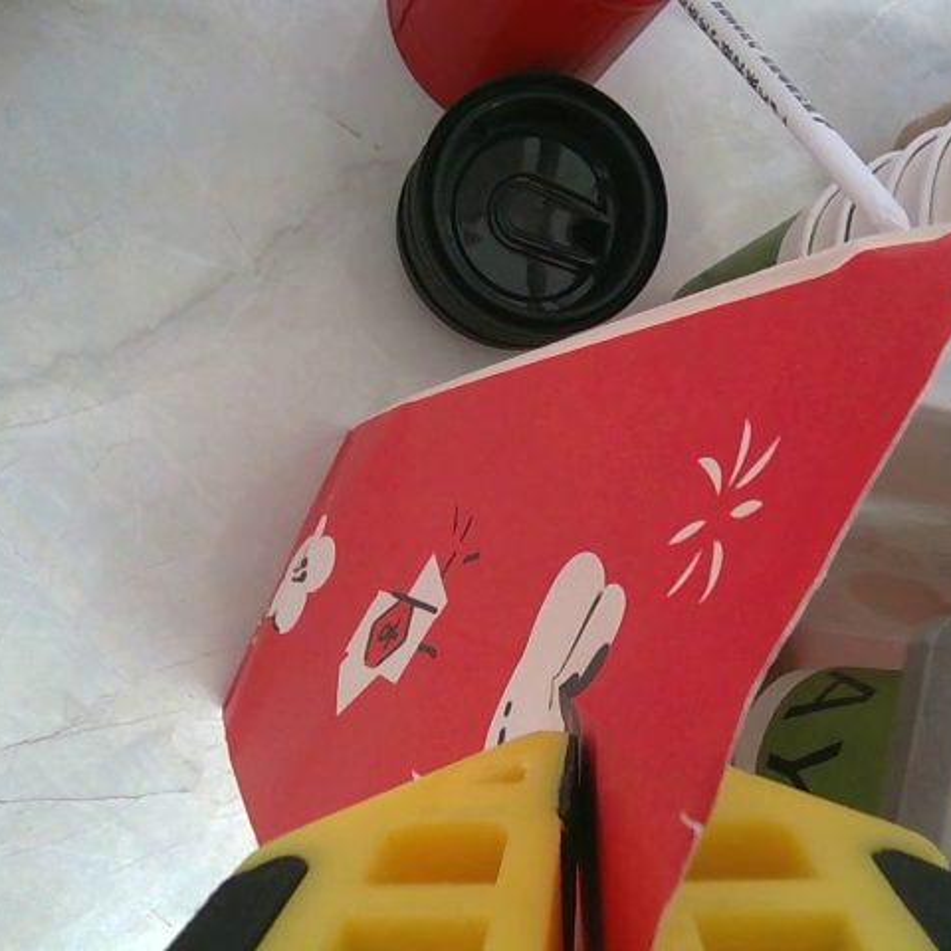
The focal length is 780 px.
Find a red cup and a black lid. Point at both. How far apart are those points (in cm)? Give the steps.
Red cup: at (512, 30), depth ≈ 26.3 cm
Black lid: at (531, 207), depth ≈ 28.6 cm
Gap across the image ≈ 5.3 cm
Depth gap = 28.6 − 26.3 = 2.3 cm
Straight-line distance = √(gap across the image² + depth gap²) = √(5.3² + 2.3²) = 5.8 cm
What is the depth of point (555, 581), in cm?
11.3
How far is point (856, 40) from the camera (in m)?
0.441
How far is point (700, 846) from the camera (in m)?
0.067
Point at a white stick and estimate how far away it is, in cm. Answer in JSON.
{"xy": [789, 102], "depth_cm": 17.2}
